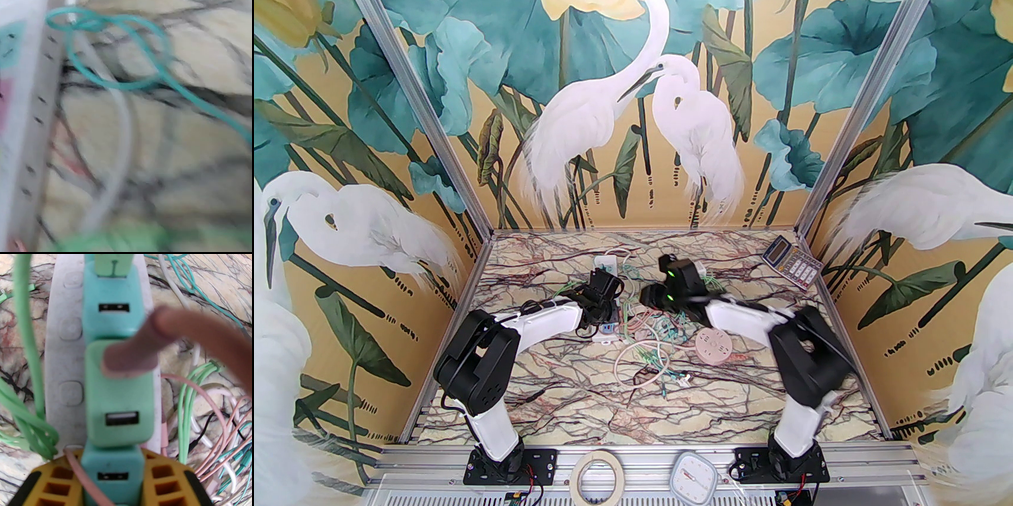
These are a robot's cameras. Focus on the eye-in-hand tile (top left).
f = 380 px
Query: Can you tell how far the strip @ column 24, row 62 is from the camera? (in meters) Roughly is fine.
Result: 0.22
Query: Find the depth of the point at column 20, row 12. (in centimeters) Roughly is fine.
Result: 23
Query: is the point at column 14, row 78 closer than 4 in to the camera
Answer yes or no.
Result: no
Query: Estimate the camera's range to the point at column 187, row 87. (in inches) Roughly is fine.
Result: 8
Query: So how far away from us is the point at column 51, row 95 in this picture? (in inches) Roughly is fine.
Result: 9
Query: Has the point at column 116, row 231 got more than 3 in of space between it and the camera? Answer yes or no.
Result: yes
